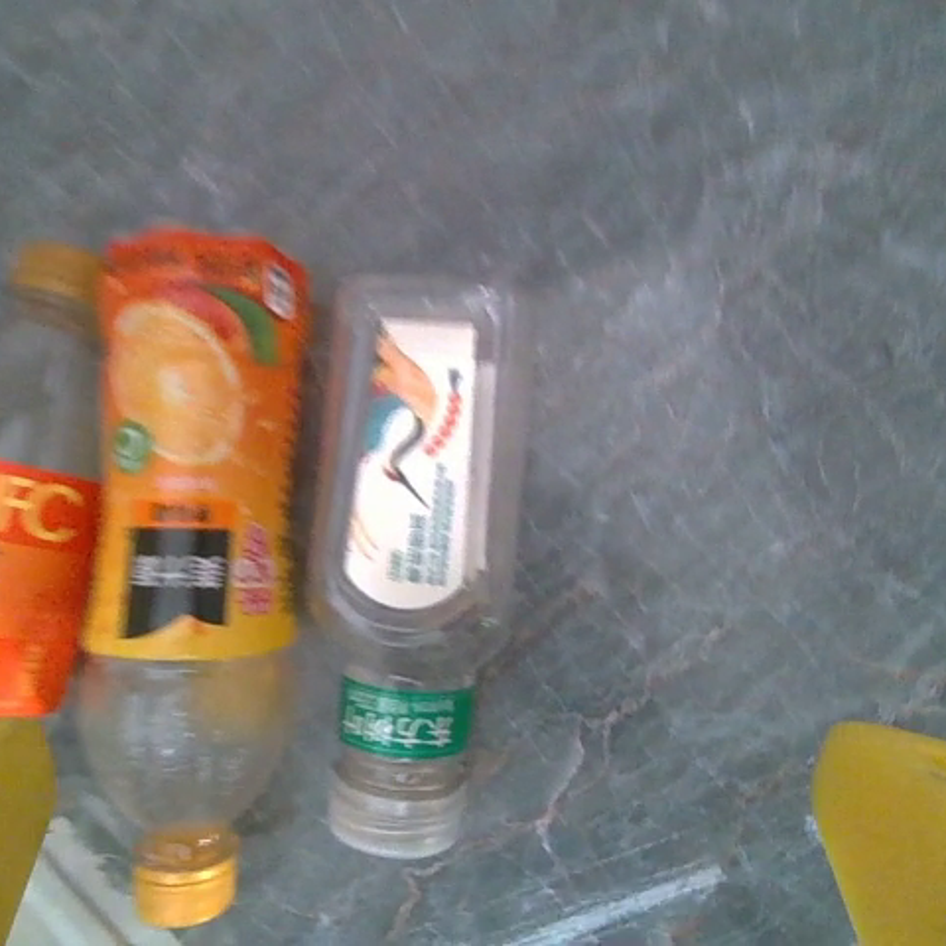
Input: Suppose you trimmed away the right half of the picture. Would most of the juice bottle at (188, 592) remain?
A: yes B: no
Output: A
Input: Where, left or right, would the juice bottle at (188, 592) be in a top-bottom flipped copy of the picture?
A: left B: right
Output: A
